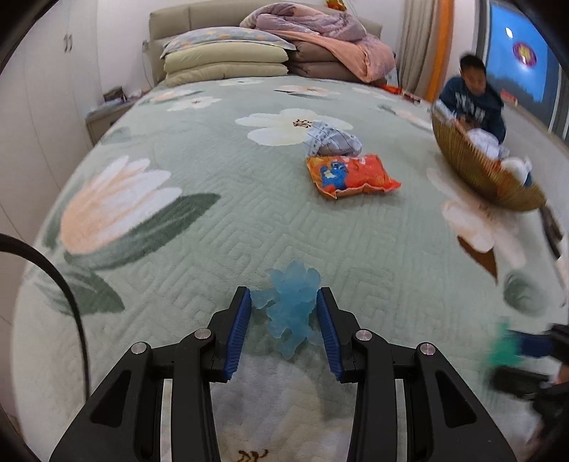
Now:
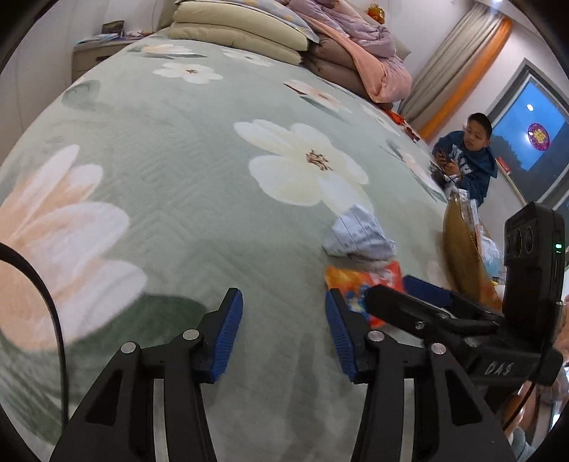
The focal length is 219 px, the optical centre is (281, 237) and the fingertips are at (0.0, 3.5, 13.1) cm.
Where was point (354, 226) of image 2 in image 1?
[316, 133]
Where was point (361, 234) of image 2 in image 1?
[321, 133]
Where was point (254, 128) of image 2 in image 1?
[250, 119]
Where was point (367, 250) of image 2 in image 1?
[330, 143]
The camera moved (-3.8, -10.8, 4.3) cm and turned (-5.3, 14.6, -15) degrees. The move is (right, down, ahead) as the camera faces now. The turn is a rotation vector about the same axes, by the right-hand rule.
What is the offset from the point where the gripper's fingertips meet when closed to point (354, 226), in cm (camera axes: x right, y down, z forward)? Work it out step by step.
Same point in image 1: (316, 133)
Lens distortion: too large to triangulate
Depth ≈ 15.0 cm
Right of the camera ≈ 5.2 cm
Down from the camera ≈ -0.8 cm
Offset = (right, down, depth) - fingertips = (5.2, -0.8, 15.0) - (0.0, 3.5, 13.1) = (5.2, -4.3, 1.9) cm
Between the fingers? no
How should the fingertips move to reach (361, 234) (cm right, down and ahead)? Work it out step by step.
Same point in image 1: (321, 133)
Lens distortion: too large to triangulate
Depth ≈ 14.7 cm
Right of the camera ≈ 5.6 cm
Down from the camera ≈ -0.2 cm
Offset = (right, down, depth) - fingertips = (5.6, -0.2, 14.7) - (0.0, 3.5, 13.1) = (5.6, -3.7, 1.6) cm
Between the fingers? no
